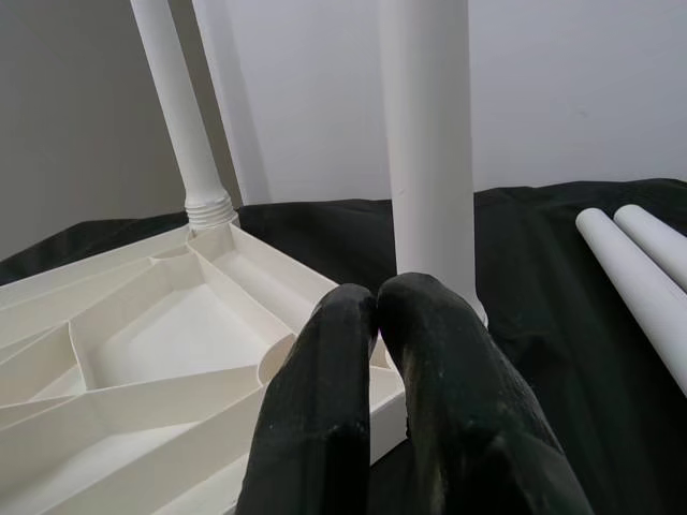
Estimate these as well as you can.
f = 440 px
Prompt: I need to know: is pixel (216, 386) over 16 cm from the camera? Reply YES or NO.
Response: YES.

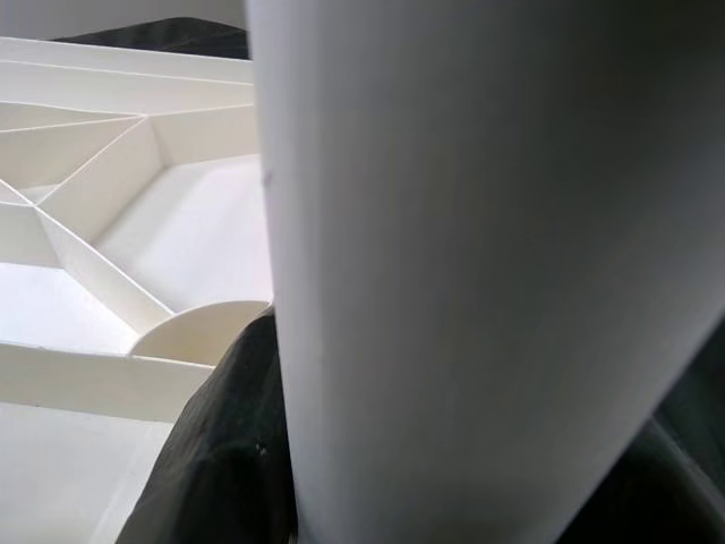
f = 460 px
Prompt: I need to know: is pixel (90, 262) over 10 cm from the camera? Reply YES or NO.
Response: YES.

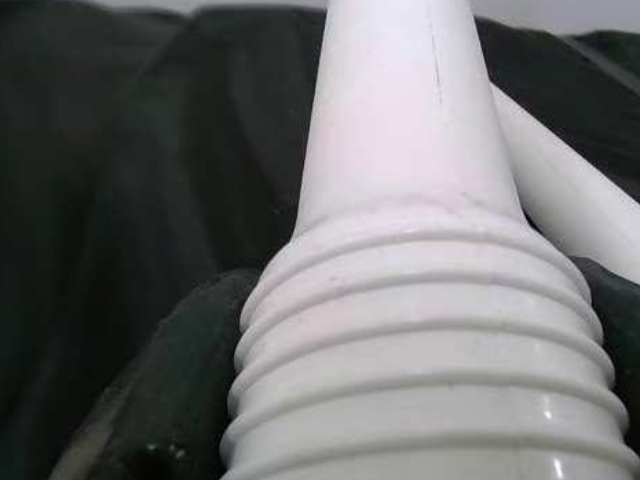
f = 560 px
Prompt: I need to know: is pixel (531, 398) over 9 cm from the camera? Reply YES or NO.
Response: NO.

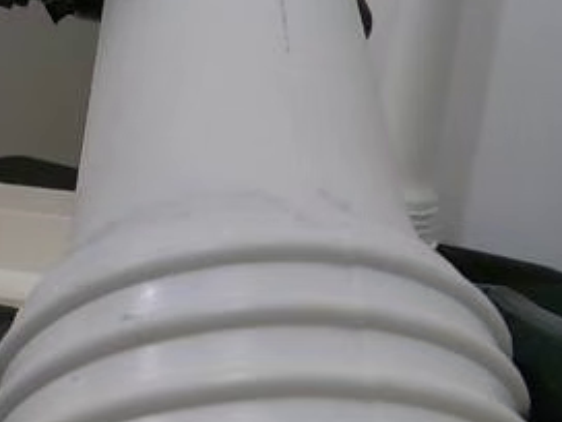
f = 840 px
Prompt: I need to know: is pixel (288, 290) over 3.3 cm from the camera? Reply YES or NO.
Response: YES.

